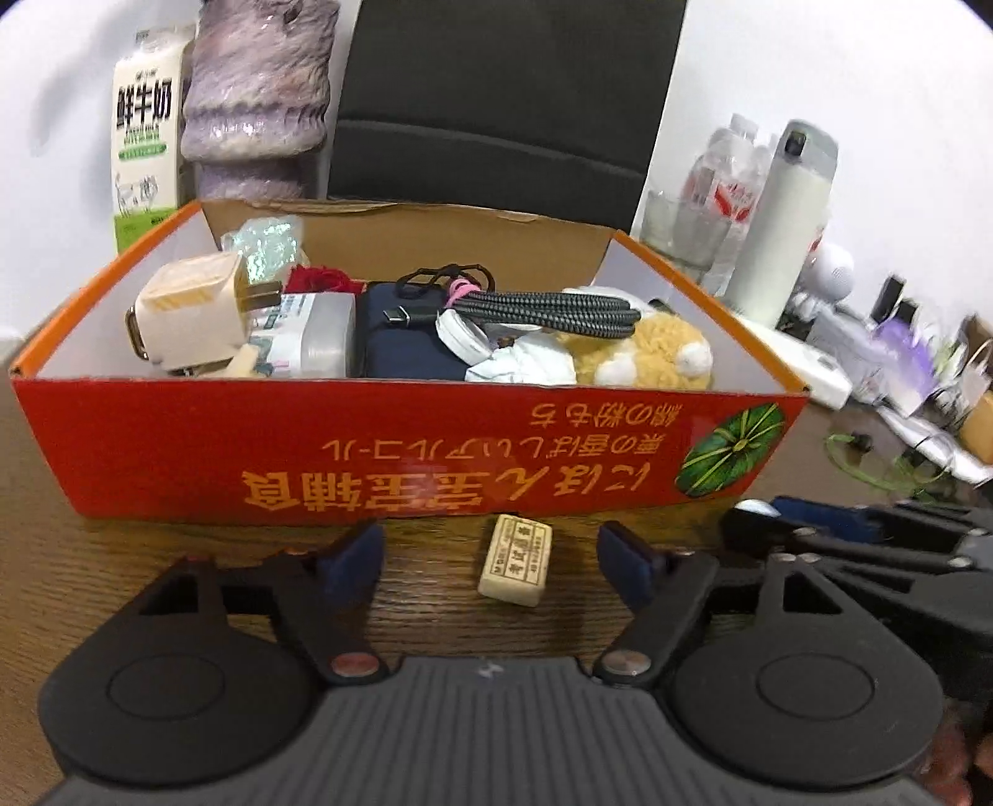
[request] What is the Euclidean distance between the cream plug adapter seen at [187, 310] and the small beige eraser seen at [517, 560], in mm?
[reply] About 150 mm apart.
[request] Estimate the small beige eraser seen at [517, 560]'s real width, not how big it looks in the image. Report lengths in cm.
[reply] About 2.2 cm, judging by the image.
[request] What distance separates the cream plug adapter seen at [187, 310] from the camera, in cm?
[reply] Roughly 13.9 cm.
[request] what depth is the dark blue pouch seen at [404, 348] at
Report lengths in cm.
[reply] Its depth is about 19.2 cm.
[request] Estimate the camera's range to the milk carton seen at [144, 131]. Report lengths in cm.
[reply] It's about 26.1 cm away.
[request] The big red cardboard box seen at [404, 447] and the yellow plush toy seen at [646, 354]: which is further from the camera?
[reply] Looks like the yellow plush toy.
